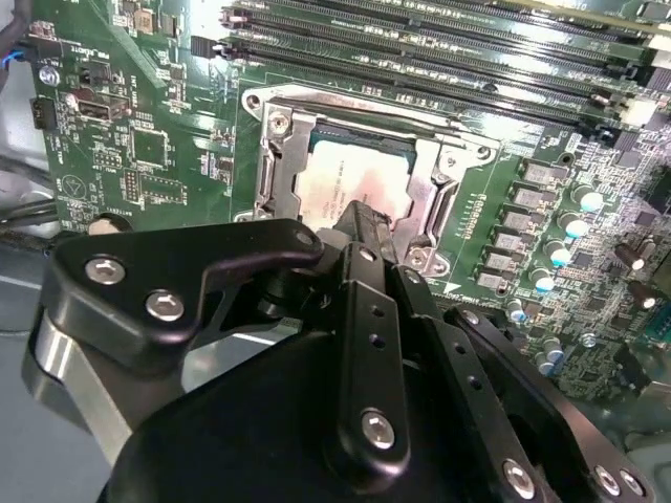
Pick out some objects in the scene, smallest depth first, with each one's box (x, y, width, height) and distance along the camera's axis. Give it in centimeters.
1. black memory slot: [309, 0, 300, 64]; 14.4 cm
2. black memory slot: [248, 13, 346, 86]; 15.0 cm
3. black memory slot: [240, 40, 341, 86]; 15.7 cm
4. silver cylindrical capacitor: [571, 184, 33, 28]; 16.2 cm
5. metal CPU socket bracket: [242, 84, 258, 193]; 16.4 cm
6. silver CPU processor: [242, 84, 258, 193]; 16.8 cm
7. silver cylindrical capacitor: [558, 212, 31, 27]; 16.8 cm
8. silver cylindrical capacitor: [543, 240, 28, 27]; 17.5 cm
9. silver cylindrical capacitor: [614, 243, 31, 27]; 17.5 cm
10. green motherboard: [27, 0, 644, 400]; 17.6 cm
11. silver cylindrical capacitor: [628, 281, 29, 28]; 17.9 cm
12. silver cylindrical capacitor: [529, 267, 26, 26]; 18.3 cm
13. silver cylindrical capacitor: [506, 299, 21, 24]; 19.4 cm
14. silver cylindrical capacitor: [543, 337, 21, 27]; 20.2 cm
15. silver cylindrical capacitor: [535, 352, 20, 24]; 20.8 cm

